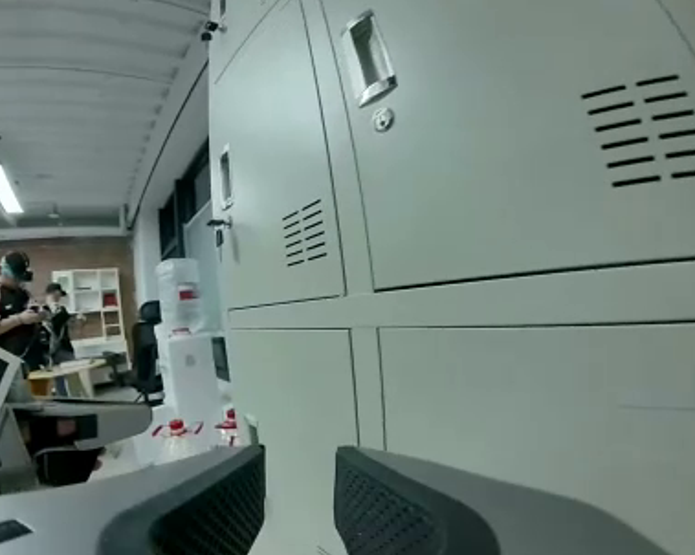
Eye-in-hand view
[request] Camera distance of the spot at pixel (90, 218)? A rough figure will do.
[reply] 321 centimeters
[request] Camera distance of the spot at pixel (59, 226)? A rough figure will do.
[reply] 283 centimeters
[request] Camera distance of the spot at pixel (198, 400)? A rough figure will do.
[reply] 138 centimeters
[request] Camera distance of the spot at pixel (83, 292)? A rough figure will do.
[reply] 308 centimeters
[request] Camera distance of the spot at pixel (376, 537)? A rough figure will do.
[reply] 7 centimeters
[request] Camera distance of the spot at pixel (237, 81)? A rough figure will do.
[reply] 40 centimeters
